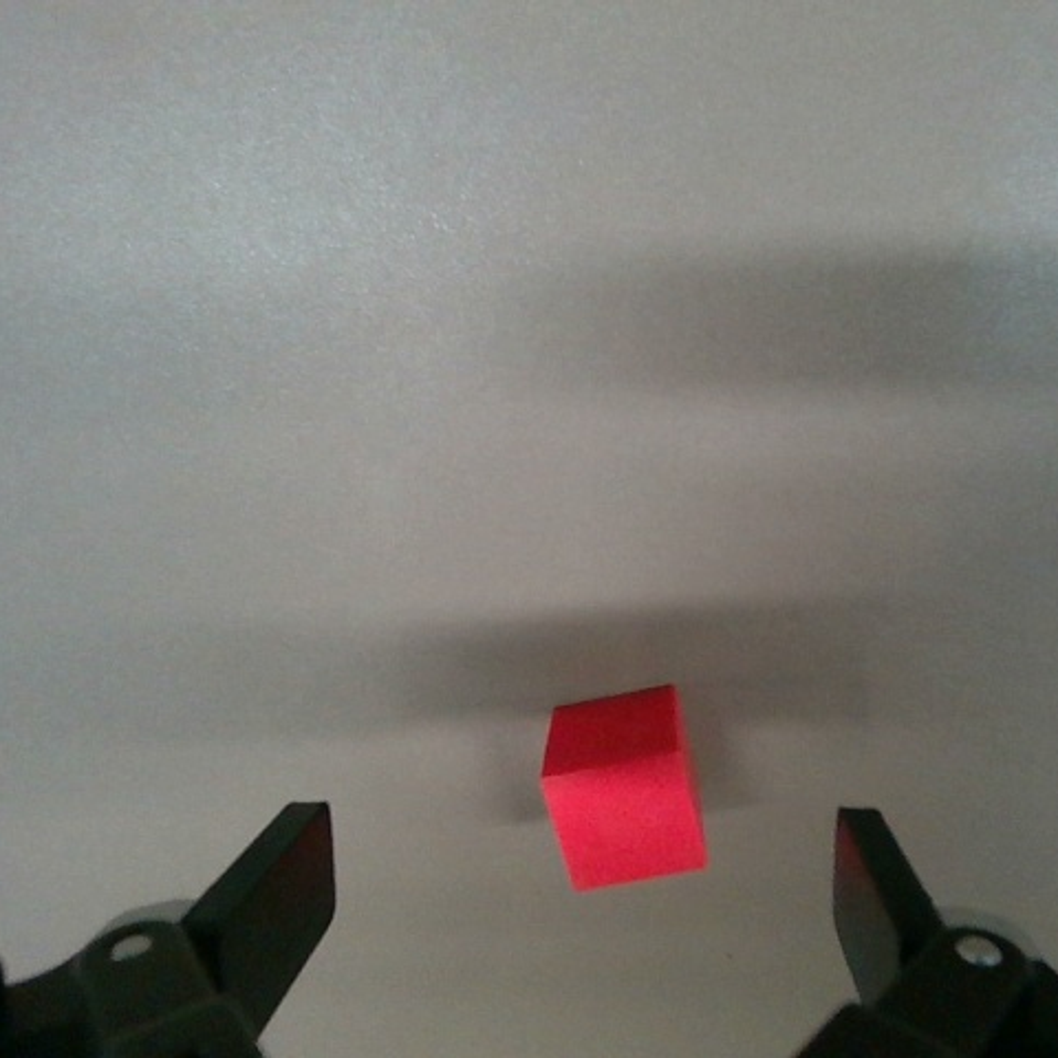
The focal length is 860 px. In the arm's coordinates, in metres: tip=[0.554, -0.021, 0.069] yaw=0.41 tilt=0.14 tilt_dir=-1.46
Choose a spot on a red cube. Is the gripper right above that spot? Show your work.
Red cube: at (616, 776)
Spot straight below the gripper: (598, 786)
Error right in the image ≈ 0.004 m
Error up in the image ≈ 0.002 m
Image right, in the arm's axes = (cos(yaw), sin(yaw)) = (cos(0.41), sin(0.41)) = (0.917, 0.399)
Image up, in the arm's axes = (-sin(yaw), cos(yaw)) = (-0.399, 0.917)
Move = error right · image right + error up · image up = 0.004 · (0.917, 0.399) + 0.002 · (-0.399, 0.917) = (0.003, 0.003) m
New position = tip + move = (0.554, -0.021) + (0.003, 0.003) = (0.557, -0.018) m
Distance to move = √(0.003² + 0.003²) = 0.004 m
Lined up (within 0.02 m)? 0.004 < 0.02, so yes
